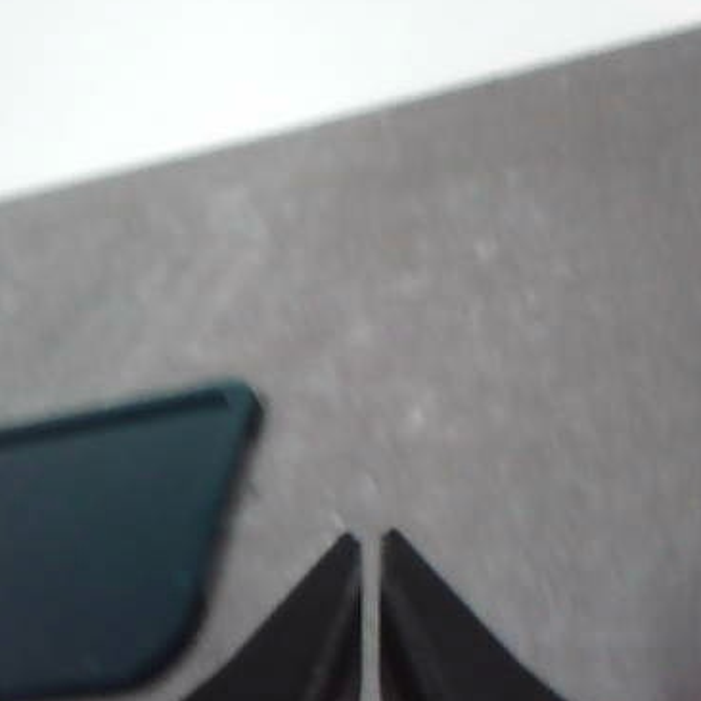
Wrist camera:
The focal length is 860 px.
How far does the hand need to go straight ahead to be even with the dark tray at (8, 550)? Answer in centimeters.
20.6 centimeters
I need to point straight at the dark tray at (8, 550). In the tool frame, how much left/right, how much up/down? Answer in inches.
left by 5.9 inches and down by 5.4 inches
